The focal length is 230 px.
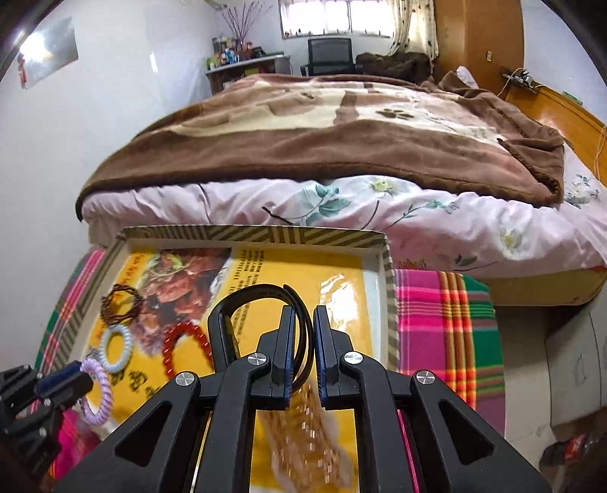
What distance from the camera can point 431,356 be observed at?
0.153 metres

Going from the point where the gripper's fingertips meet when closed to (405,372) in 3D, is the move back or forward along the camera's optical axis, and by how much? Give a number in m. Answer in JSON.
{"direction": "forward", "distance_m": 0.019}

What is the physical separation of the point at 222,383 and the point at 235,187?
1.309ft

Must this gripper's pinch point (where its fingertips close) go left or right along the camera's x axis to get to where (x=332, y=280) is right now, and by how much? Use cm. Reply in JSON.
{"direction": "right", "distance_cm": 2.7}

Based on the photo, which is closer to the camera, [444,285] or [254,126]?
[444,285]

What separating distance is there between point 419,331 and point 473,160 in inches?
21.90

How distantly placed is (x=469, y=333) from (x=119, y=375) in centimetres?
33.0

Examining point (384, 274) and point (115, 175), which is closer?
point (384, 274)

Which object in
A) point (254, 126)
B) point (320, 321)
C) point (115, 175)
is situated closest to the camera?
point (320, 321)

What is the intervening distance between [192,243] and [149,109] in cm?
171.8

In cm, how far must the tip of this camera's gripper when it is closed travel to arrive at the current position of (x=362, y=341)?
6.9

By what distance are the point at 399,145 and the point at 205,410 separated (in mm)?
606

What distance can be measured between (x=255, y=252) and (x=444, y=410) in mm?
212

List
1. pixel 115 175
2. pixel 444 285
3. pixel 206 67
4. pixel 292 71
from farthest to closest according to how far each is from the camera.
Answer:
pixel 292 71 → pixel 206 67 → pixel 115 175 → pixel 444 285

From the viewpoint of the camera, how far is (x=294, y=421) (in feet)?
0.410

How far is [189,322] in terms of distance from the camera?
183 mm

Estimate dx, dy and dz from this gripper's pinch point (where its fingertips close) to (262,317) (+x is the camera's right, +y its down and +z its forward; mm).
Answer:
(-34, 16, 60)

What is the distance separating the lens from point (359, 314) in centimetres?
18.4

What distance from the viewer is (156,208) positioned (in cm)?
44.0

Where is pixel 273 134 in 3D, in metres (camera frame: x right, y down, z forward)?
(-0.074, -0.321, 0.562)

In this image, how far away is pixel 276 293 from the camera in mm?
133

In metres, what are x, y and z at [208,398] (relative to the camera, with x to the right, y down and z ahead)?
(-0.030, 0.047, 0.062)

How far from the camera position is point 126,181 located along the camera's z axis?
462 millimetres

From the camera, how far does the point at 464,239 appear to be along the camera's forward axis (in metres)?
0.316

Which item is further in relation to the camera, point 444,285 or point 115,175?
point 115,175

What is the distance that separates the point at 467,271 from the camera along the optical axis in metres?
0.341

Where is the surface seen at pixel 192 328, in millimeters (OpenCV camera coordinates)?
(-95, 64, 180)
